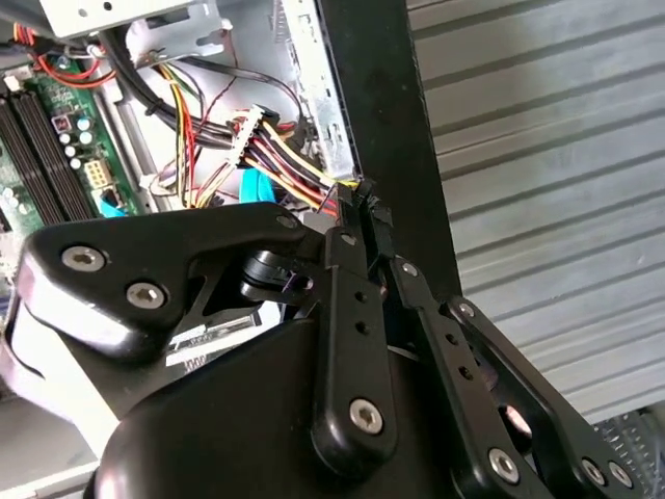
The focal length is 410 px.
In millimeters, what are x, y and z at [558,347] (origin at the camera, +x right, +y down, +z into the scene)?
(247, 109, 442)

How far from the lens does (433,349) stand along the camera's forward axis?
90 mm

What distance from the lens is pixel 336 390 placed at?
0.067 metres

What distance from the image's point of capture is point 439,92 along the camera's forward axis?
0.349 m

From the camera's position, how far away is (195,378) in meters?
0.065

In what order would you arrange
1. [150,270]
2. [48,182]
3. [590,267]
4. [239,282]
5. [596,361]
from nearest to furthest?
[150,270] < [239,282] < [48,182] < [590,267] < [596,361]

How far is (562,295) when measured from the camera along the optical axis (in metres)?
0.424

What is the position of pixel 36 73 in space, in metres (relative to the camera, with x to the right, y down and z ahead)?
(-0.208, -0.123, 0.288)

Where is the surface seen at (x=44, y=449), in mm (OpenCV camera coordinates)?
(-189, 133, 268)

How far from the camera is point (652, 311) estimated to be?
44.5 cm

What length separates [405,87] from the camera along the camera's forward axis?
0.574 ft

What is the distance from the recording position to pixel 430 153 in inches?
7.27

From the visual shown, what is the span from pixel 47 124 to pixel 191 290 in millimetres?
282

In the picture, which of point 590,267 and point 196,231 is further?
point 590,267

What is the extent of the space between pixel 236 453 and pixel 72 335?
34 millimetres

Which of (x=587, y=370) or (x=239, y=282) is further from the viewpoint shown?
(x=587, y=370)

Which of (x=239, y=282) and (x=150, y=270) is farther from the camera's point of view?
(x=239, y=282)

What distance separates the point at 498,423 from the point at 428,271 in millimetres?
127

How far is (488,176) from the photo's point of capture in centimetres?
37.7

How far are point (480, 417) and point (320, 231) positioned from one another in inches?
2.81

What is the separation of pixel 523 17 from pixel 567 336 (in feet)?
1.047

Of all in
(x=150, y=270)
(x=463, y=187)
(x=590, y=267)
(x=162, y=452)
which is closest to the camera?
(x=162, y=452)

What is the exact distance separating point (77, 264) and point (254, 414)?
1.54 inches
